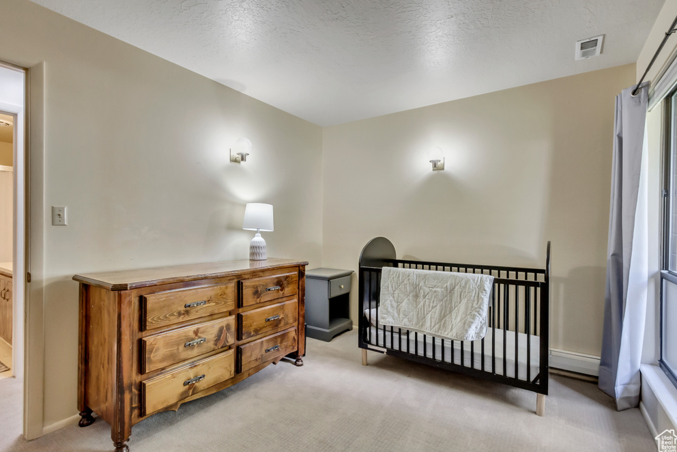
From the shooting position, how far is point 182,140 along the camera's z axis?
2.39m

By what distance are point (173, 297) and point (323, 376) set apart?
4.08ft

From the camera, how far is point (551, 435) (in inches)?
67.9

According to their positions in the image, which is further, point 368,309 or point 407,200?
point 407,200

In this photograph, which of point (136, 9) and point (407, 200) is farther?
point (407, 200)

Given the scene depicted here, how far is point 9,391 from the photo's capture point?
2.13 m

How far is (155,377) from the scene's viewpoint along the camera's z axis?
1.68 metres

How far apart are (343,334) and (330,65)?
2497 millimetres

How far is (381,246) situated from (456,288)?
0.97m

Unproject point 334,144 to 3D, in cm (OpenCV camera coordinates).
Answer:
(-5, -95, 378)

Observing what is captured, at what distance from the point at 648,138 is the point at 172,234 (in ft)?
10.4

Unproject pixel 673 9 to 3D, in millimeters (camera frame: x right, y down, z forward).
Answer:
(1604, -1035, 1572)

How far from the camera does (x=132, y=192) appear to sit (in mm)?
2105

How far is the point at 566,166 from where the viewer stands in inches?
99.3

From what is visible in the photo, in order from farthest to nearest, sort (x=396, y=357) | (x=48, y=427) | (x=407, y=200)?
(x=407, y=200) → (x=396, y=357) → (x=48, y=427)

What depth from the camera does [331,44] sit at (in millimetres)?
2079

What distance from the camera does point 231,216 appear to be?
277cm

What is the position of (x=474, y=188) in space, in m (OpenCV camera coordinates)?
(1.22, -0.34, 2.92)

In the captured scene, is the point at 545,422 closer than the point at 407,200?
Yes

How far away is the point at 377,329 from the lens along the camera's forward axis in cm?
250

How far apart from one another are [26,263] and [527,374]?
9.44 feet

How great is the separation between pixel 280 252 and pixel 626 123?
2824 millimetres

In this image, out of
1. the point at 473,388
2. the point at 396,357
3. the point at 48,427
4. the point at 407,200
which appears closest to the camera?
the point at 48,427
